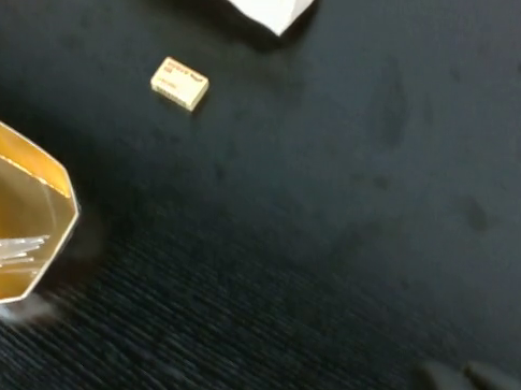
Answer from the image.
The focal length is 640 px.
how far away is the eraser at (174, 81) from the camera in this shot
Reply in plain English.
About 41.9 cm.
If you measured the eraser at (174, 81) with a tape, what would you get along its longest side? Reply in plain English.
3.4 cm or so.
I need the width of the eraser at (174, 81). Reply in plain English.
The eraser at (174, 81): about 2.4 cm.
